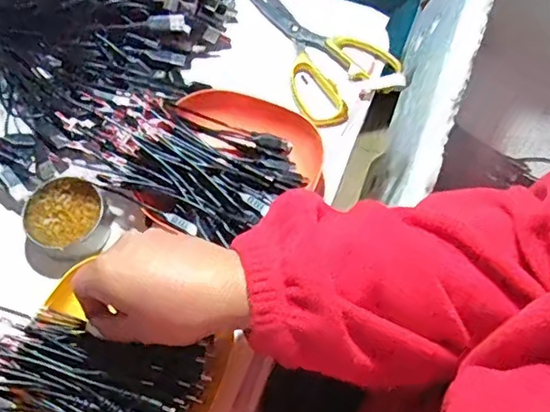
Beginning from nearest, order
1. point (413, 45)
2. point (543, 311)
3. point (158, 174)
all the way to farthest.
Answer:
point (543, 311) < point (158, 174) < point (413, 45)

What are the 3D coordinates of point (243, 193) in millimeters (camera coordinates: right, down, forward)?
(-24, -9, 427)

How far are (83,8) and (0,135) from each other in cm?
13.7

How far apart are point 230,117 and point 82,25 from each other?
0.532 ft

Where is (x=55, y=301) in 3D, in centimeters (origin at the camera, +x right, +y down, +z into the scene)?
(-16.9, 7.3, 41.9)

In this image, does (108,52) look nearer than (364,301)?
No

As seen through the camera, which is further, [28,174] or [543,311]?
[28,174]

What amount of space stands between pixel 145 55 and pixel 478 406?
38.7 centimetres

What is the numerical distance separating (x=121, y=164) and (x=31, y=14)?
195 millimetres

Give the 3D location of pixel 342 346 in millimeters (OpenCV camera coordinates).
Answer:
(37, 77, 304)

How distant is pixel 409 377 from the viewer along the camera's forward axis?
332mm

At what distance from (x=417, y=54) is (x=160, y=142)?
40.9 cm

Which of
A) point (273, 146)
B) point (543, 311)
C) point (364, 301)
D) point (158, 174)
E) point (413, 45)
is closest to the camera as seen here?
point (543, 311)

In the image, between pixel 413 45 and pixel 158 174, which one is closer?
pixel 158 174

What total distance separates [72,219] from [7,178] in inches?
2.65

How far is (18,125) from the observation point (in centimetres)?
48.9

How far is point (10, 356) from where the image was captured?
1.180 ft

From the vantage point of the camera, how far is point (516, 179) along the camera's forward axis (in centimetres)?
70.8

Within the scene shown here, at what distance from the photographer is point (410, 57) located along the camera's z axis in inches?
30.23

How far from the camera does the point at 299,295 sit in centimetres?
30.1

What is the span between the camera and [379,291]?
0.320m

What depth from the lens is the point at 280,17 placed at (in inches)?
21.90

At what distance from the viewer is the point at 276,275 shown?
308 millimetres
